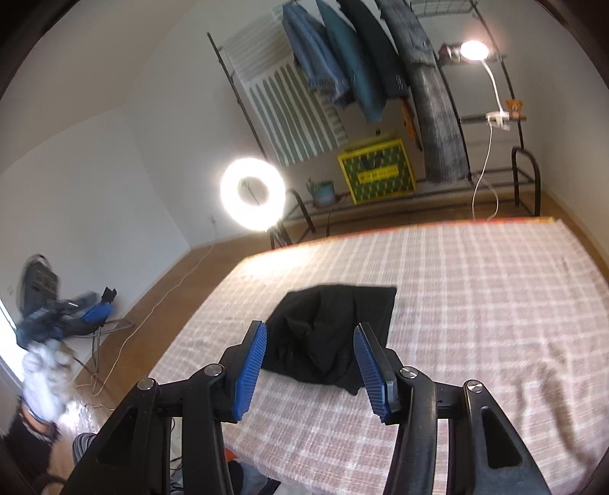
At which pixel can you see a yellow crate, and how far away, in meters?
(376, 171), 1.056 meters

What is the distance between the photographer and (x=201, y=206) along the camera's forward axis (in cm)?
228.9

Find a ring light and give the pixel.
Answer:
[252,194]

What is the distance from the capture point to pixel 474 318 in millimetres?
318

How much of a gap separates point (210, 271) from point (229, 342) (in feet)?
4.923

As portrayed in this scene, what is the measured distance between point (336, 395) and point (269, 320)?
23.4cm

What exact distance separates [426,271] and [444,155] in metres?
0.629

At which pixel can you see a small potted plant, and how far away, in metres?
[322,190], 1.305 metres

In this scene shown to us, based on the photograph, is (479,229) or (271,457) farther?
(479,229)

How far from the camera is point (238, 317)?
2.038 feet

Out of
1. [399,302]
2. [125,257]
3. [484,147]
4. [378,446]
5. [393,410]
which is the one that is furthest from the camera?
[125,257]

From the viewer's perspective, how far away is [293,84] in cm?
97.1

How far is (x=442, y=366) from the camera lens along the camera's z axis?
0.934 feet

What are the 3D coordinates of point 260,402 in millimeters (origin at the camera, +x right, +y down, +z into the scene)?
(-81, 247, 364)

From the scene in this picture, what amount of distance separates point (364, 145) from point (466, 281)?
0.922 metres

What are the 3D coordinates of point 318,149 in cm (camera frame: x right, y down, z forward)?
(6.5, -62.3, 116.7)

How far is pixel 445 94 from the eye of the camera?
675 millimetres

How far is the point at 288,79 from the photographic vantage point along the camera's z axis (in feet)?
3.128

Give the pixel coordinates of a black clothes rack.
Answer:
[525,167]

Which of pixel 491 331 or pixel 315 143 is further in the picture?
pixel 315 143

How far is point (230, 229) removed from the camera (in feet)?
7.695
